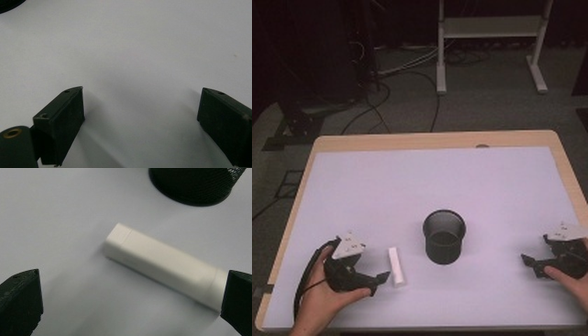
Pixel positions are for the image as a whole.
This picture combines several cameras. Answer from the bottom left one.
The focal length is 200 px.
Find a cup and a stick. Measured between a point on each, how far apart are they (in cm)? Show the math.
Cup: pixel (197, 175), depth ≈ 15.8 cm
Stick: pixel (163, 262), depth ≈ 12.6 cm
Gap in the image plane ≈ 7.8 cm
Depth gap = 15.8 - 12.6 = 3.2 cm
Distance = √(gap in the image plane² + depth gap²) = √(7.8² + 3.2²) = 8.4 cm
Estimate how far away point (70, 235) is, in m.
0.157
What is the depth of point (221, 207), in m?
0.182
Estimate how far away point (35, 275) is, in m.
0.082
